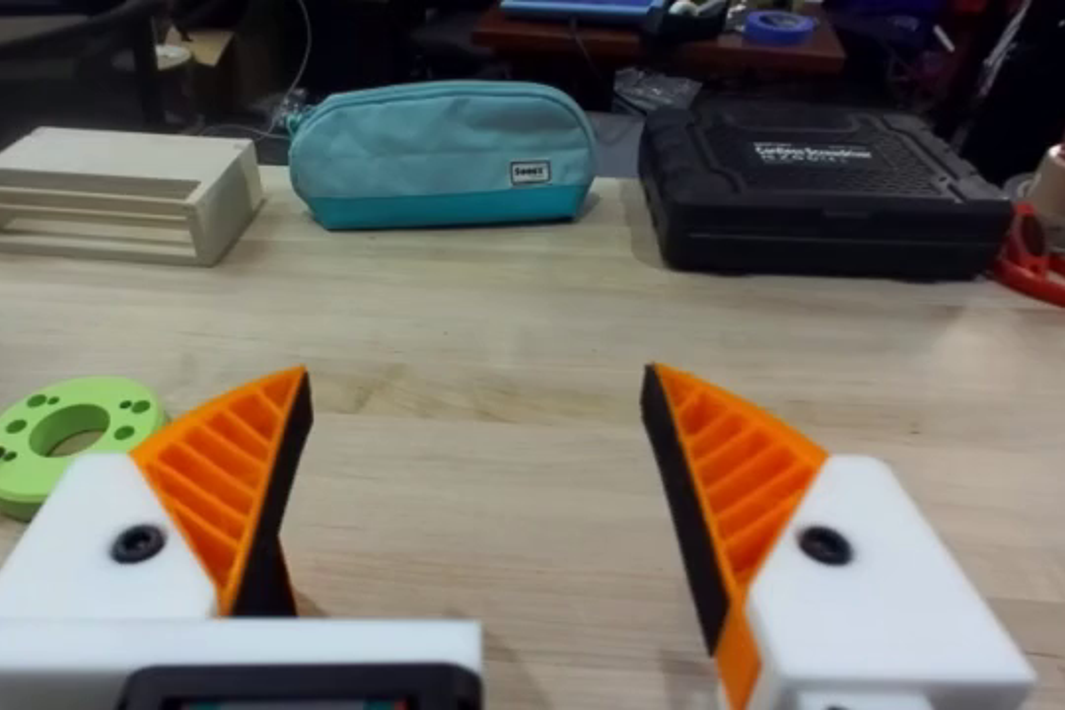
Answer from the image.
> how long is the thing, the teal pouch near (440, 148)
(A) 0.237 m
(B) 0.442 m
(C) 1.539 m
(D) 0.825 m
A
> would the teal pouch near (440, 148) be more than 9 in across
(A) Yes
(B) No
B
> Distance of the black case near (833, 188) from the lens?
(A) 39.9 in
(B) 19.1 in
B
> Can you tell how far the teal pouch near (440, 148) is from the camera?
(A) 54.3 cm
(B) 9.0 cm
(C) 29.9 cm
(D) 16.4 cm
A
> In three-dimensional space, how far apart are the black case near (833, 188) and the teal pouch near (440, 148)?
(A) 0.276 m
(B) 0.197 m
A
